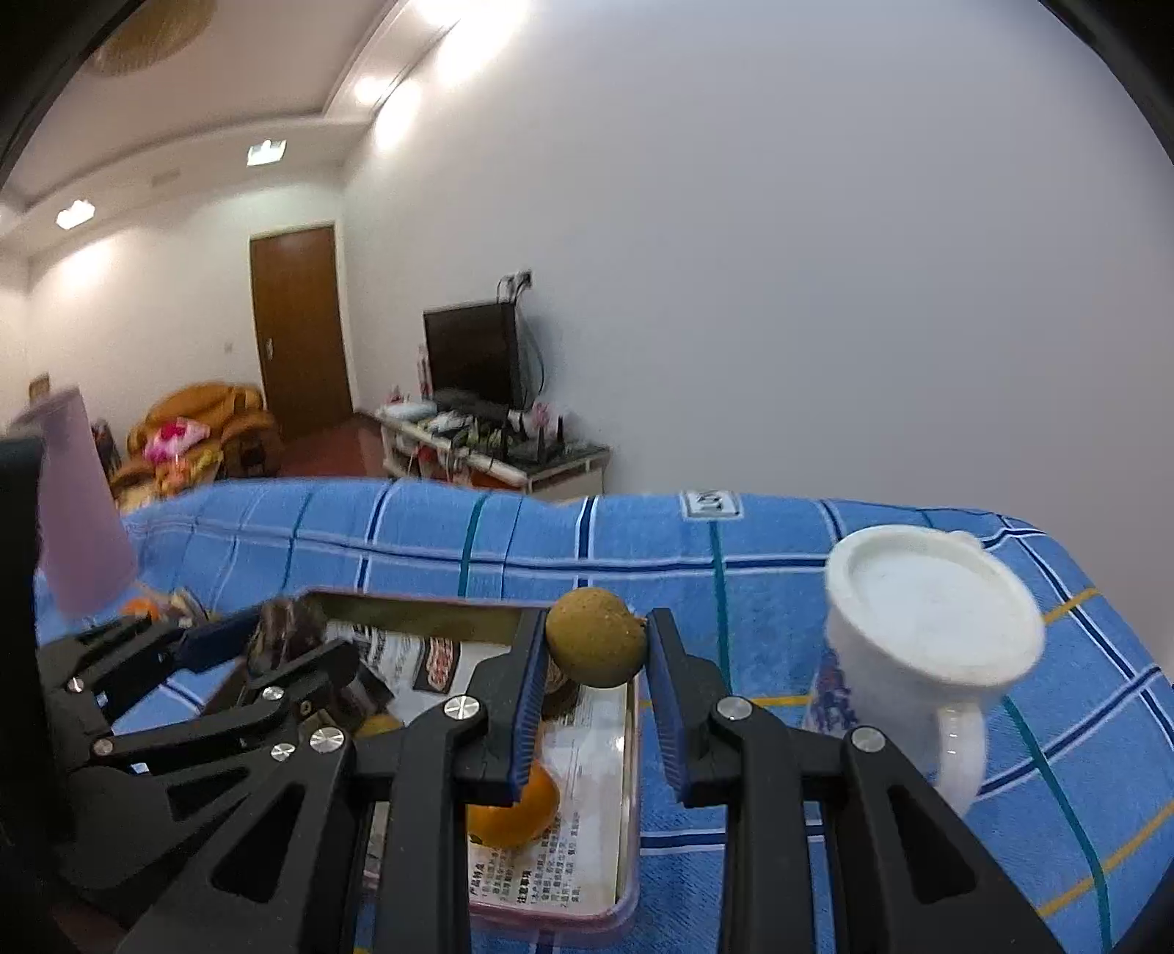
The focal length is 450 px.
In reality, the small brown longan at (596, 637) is 27 mm wide.
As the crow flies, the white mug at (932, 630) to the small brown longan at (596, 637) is 121 mm.
